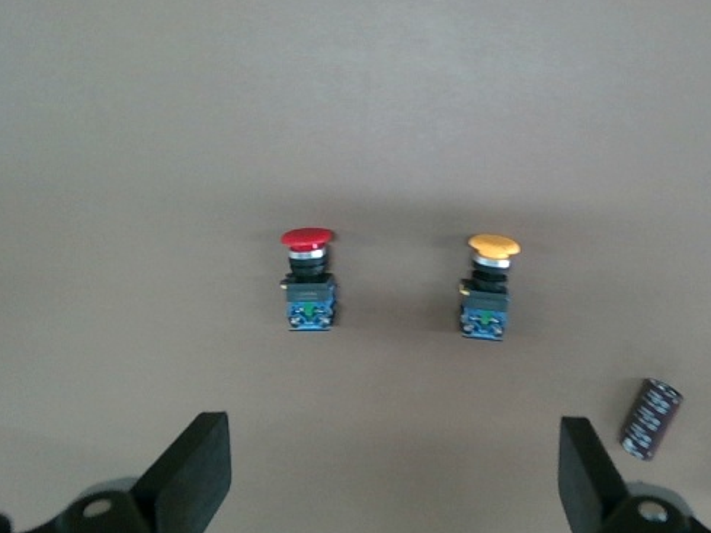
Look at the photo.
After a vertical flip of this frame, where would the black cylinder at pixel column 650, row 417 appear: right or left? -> right
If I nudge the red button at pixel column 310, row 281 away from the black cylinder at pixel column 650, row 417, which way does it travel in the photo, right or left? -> left
